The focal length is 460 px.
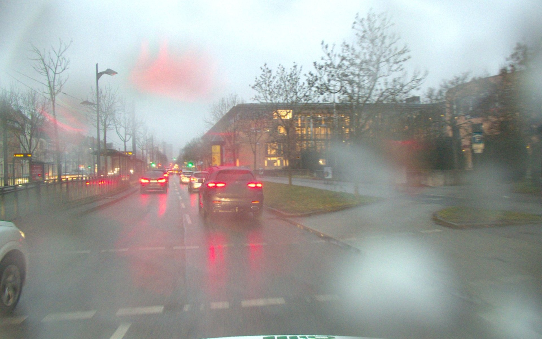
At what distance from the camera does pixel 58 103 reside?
17.6m

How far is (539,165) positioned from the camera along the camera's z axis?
18884 mm

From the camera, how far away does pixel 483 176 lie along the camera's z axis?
32437 millimetres

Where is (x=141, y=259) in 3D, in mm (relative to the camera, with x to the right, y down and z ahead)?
(-2385, 1574, 8111)

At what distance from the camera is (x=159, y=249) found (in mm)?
9053

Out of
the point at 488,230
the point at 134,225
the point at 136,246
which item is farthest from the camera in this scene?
the point at 134,225

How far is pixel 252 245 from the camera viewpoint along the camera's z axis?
1342 centimetres

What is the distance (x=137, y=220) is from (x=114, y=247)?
4.82 metres

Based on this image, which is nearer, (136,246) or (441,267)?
(441,267)

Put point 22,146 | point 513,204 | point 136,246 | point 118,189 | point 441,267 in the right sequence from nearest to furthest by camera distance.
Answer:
point 441,267 < point 136,246 < point 513,204 < point 118,189 < point 22,146

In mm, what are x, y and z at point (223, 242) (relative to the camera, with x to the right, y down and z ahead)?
(-1494, 2089, 13172)

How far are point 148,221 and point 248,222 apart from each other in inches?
127

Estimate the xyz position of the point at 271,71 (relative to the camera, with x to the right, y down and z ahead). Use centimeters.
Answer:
(-25, -616, 3079)

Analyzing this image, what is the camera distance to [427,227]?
11.1 metres

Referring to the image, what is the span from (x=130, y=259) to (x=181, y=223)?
563cm

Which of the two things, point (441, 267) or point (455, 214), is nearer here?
point (441, 267)

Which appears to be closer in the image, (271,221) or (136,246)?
(136,246)

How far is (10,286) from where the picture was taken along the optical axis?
171 inches

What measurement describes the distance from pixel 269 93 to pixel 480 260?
24.5m

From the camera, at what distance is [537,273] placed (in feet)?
21.4

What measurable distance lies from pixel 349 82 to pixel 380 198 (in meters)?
5.38

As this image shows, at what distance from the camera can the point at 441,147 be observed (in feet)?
110

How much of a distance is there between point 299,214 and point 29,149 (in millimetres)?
45342
